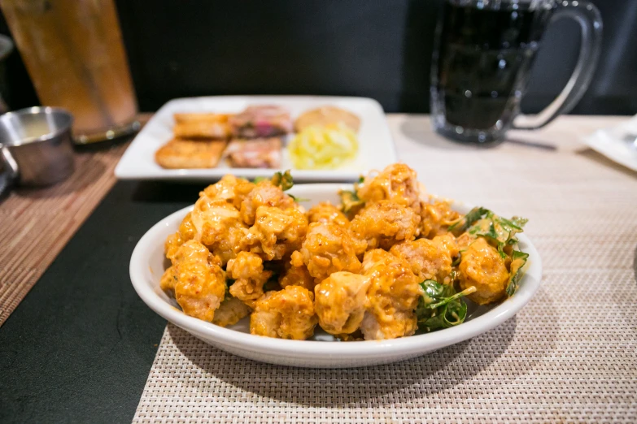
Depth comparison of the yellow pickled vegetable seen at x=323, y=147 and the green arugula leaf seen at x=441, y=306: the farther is the yellow pickled vegetable.
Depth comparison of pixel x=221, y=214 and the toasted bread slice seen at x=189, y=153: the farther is the toasted bread slice seen at x=189, y=153.
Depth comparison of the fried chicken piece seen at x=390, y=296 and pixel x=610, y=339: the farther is pixel x=610, y=339.
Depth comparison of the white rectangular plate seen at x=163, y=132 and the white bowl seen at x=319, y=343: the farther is the white rectangular plate.
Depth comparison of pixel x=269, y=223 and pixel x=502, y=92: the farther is pixel x=502, y=92.
